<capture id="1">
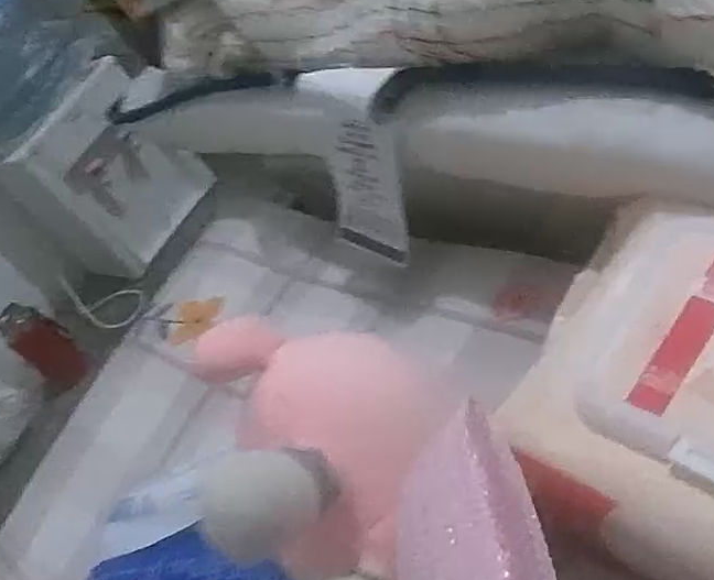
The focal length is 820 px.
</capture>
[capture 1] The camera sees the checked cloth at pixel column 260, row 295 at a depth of 437 mm.
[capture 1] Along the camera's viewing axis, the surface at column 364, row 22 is 332 mm out.
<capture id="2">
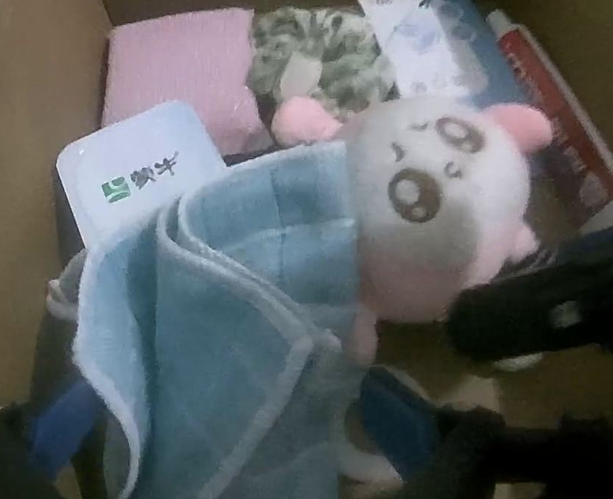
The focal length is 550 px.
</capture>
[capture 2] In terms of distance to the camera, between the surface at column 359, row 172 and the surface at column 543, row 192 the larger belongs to the surface at column 543, row 192.
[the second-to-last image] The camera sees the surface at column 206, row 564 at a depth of 278 mm.
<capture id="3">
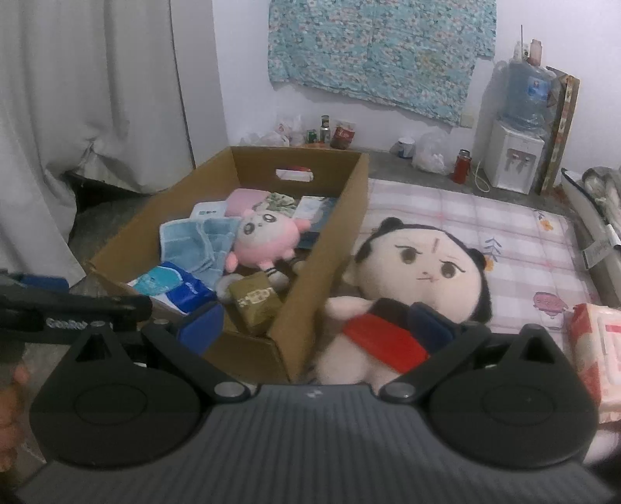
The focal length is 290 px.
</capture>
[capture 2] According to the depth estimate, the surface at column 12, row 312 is 161 mm from the camera.
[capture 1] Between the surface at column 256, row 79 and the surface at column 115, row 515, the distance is 226 mm.
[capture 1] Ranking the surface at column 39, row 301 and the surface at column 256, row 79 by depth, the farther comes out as the surface at column 39, row 301.
